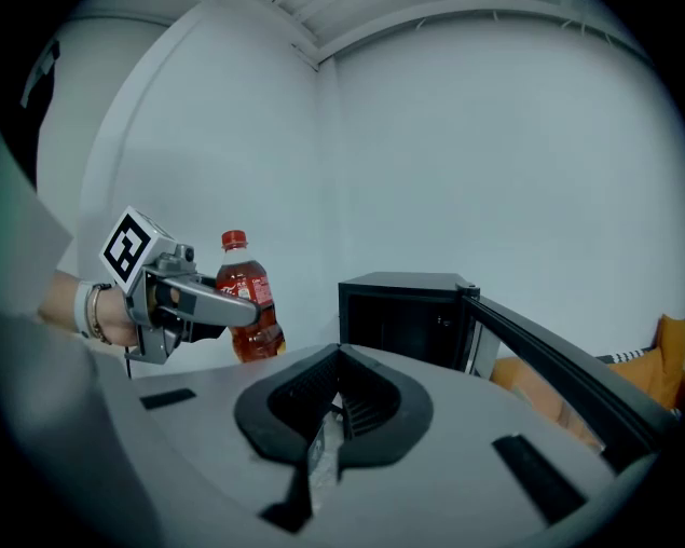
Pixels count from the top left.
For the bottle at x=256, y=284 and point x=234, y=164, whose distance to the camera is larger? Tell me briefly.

As for the bottle at x=256, y=284 and point x=234, y=164, the farther away is point x=234, y=164.

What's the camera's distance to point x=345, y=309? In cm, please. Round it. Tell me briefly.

The distance from the camera to point x=345, y=309 is 51 cm.

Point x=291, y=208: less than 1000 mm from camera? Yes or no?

Yes.

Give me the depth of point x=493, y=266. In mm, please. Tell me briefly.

Along the camera's viewing axis, point x=493, y=266 is 526 mm out.

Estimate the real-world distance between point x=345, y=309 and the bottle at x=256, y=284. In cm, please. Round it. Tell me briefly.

As the crow flies, point x=345, y=309 to the bottle at x=256, y=284 is 38 cm.

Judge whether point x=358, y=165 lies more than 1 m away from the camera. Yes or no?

No.

